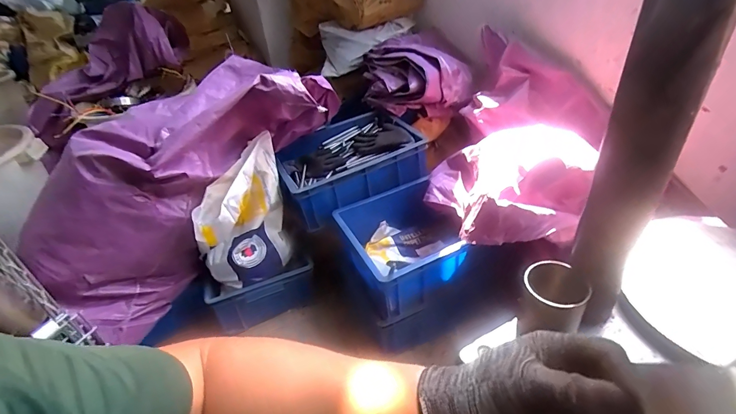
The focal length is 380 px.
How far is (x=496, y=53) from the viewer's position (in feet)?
3.571

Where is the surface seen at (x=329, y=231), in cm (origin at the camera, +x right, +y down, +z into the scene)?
(-10.5, 6.6, 103.6)

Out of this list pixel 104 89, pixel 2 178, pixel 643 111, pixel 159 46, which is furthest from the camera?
pixel 104 89

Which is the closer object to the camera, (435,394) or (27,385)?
(27,385)

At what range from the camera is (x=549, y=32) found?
1.029 meters

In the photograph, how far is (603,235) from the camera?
426 millimetres

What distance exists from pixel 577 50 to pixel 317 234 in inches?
33.23

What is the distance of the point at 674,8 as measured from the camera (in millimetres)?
297

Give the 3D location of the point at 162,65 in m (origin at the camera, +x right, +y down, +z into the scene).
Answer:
(-0.723, -0.498, 1.342)

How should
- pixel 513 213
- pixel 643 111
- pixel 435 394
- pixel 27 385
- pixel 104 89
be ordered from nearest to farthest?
pixel 27 385
pixel 435 394
pixel 643 111
pixel 513 213
pixel 104 89

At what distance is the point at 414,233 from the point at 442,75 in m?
0.457

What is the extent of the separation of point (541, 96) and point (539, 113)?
48 millimetres

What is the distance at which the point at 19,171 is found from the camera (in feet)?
3.658

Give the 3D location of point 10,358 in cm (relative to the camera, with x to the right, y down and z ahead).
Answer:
(-19.9, 8.4, 21.3)

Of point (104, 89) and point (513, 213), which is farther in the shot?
point (104, 89)

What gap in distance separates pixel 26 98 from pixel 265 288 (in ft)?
6.431

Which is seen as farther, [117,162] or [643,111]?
[117,162]

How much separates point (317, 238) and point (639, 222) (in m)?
0.767

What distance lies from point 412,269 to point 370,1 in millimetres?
986

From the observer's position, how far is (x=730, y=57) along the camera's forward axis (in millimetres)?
719

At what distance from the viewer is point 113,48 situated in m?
1.323

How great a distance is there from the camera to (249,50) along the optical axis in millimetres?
1938

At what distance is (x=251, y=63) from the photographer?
937 mm
